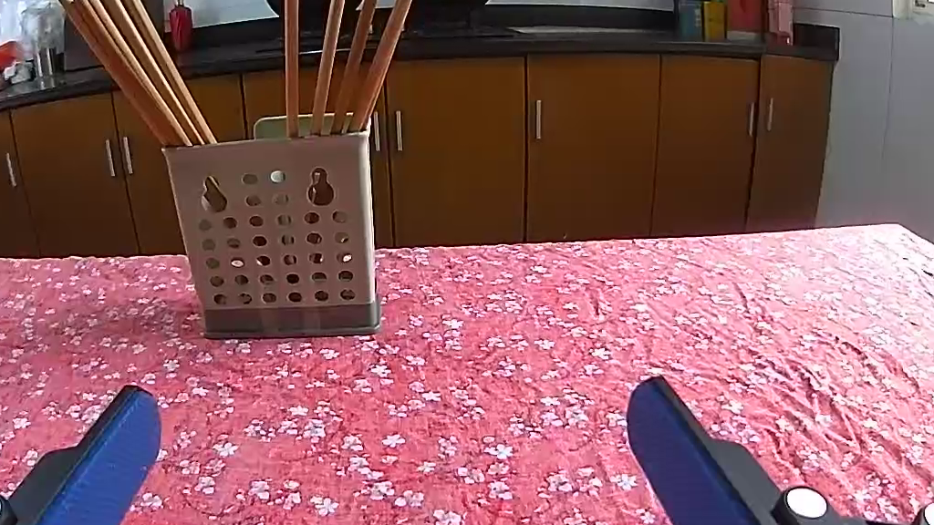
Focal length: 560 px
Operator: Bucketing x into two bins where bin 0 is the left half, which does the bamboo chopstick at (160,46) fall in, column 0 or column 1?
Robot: Column 0.
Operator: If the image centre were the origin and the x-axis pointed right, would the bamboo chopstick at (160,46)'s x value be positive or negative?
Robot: Negative.
